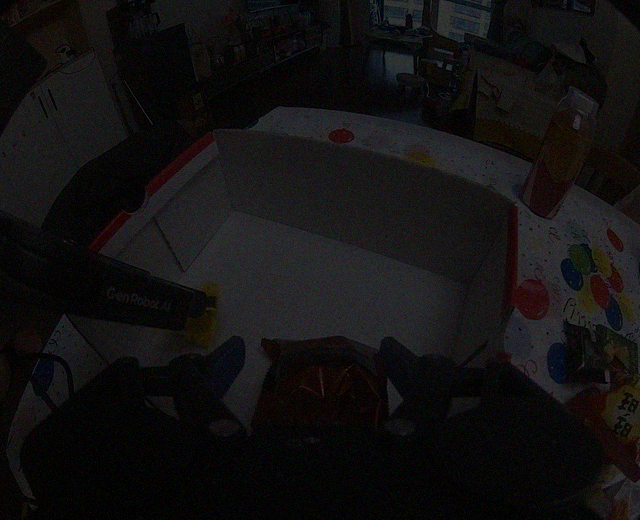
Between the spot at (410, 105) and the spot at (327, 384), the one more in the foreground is the spot at (327, 384).
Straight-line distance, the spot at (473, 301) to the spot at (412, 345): 65 millimetres.
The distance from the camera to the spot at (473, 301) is 226 millimetres.
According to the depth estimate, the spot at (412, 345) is 236 millimetres from the camera.
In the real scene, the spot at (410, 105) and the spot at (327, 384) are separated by 2627 millimetres, point to point.
